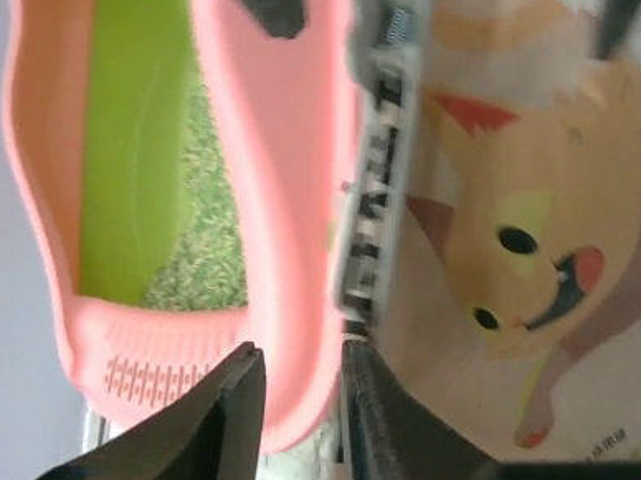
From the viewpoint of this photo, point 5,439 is 23.2 inches away.
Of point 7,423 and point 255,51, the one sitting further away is point 7,423.
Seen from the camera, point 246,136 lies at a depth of 10.9 inches.
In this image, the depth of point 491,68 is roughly 7.0 inches.
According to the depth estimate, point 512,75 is 7.1 inches from the camera.
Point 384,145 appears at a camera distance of 6.3 inches.
